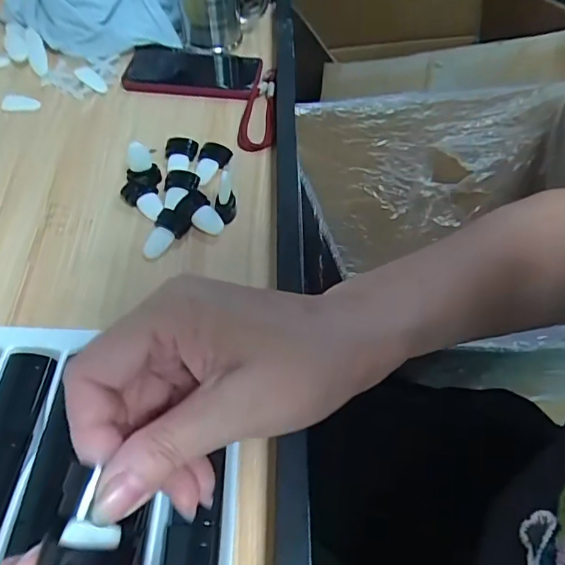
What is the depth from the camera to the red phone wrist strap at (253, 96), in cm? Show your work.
Edges: (261, 60), (260, 151)
Physical span parallel to the image plane ≈ 10.7 cm
Span in pixels = √((261 - 260)² + (151 - 60)²) = 91 px
Focal length ≈ 500 px
Depth = focal length · physical span / span in pixels = 500 · 10.7 / 91 = 58.8 cm
